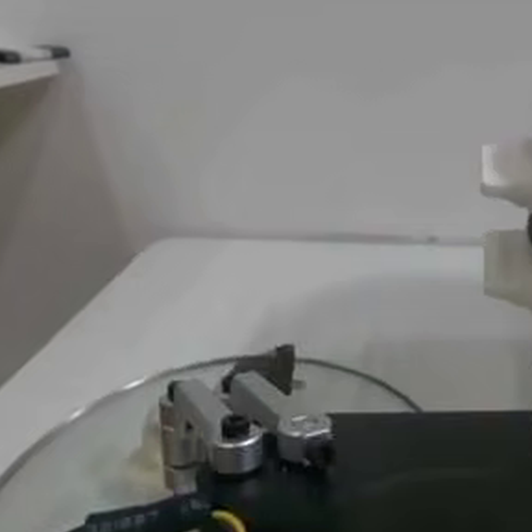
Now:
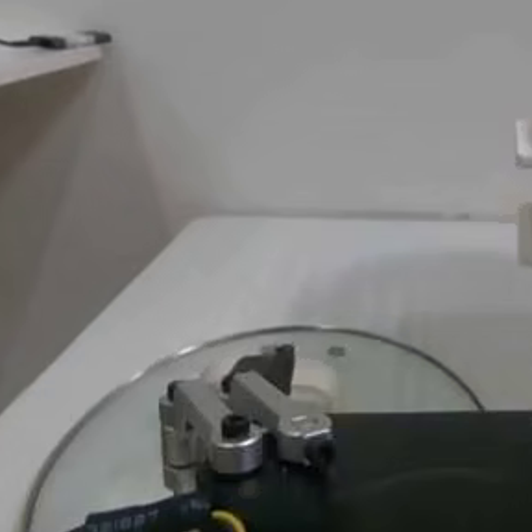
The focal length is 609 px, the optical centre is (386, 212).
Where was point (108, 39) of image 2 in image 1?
[66, 54]
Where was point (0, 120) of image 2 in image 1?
out of view
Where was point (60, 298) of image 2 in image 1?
[11, 321]
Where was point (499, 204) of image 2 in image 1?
[464, 229]
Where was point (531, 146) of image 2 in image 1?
[496, 174]
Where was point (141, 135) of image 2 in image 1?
[99, 153]
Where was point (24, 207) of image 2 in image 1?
out of view
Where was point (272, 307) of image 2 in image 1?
[231, 334]
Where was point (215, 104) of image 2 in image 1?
[177, 122]
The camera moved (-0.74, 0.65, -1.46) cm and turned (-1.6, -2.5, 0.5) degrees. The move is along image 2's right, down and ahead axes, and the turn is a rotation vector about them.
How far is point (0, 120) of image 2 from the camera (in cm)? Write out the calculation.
Same point in image 1: out of view, so can't triangulate
Depth by eye ≈ 74.5 cm
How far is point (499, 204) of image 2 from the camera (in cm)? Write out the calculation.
Same point in image 1: (464, 229)
Lens distortion: small
Without the rotation = (464, 229) rotated by (1.6, 2.5, -0.5) degrees = (491, 211)
Disparity in x = 491 - 499 = -8 px, too small to triangulate
Depth by eye ≈ 72.3 cm
